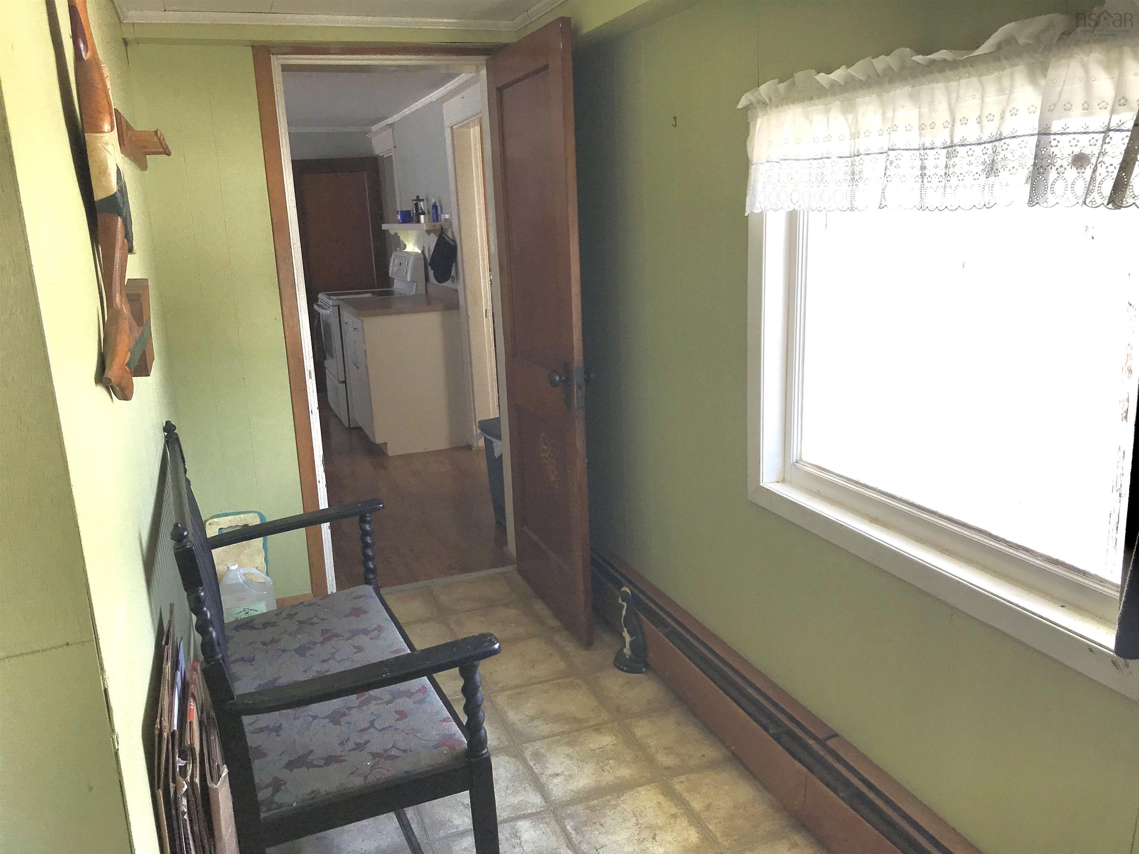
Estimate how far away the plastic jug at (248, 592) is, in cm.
324.4
